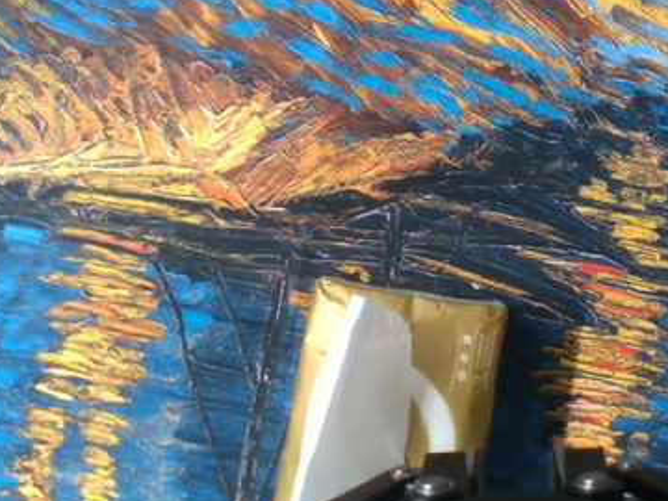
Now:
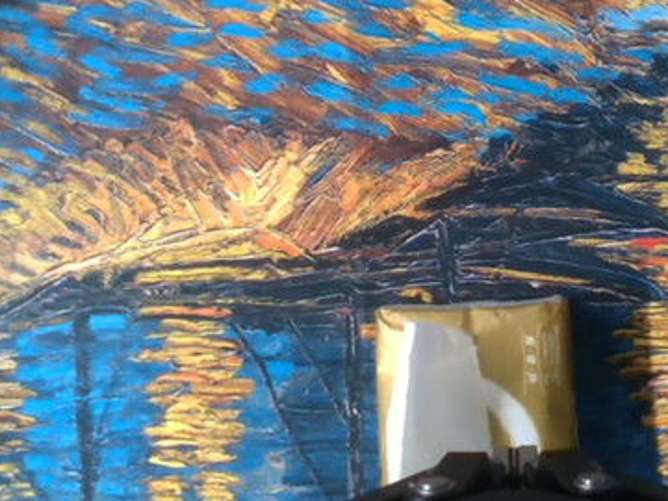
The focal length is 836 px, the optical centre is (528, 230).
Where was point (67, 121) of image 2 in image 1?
[27, 18]
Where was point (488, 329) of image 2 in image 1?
[427, 320]
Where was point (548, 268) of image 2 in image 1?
[492, 272]
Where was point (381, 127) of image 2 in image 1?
[355, 98]
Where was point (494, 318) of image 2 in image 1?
[435, 310]
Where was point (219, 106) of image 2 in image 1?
[193, 40]
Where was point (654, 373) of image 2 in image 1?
[572, 396]
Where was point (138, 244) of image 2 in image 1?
[75, 160]
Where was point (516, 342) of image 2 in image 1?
[453, 338]
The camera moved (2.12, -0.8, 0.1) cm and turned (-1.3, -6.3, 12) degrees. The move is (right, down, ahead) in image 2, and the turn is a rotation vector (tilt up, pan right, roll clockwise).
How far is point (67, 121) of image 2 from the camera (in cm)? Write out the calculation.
In image 1: (27, 18)
Lens distortion: small
With the camera's turn undone = (27, 18) rotated by (1.3, 6.3, -12) degrees = (110, 105)
Shift in x = 110 - 67 = 43 px
Pixels from centre = 110 - 528 = -418 px
Depth = (focal length * move right - pixels from centre * move ahead) / shift = (836 * 2.12 - (-418) * 0.1) / 43 = (1772.32 - (-41.8)) / 43 = 1814.12 / 43 = 42.2 cm
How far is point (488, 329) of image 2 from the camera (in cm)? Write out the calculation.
In image 1: (427, 320)
Lens distortion: small
With the camera's turn undone = (427, 320) rotated by (1.3, 6.3, -12) degrees = (538, 310)
Shift in x = 538 - 488 = 50 px
Pixels from centre = 538 - 528 = 10 px
Depth = (focal length * move right - pixels from centre * move ahead) / shift = (836 * 2.12 - 10 * 0.1) / 50 = (1772.32 - 1) / 50 = 1771.32 / 50 = 35.4 cm
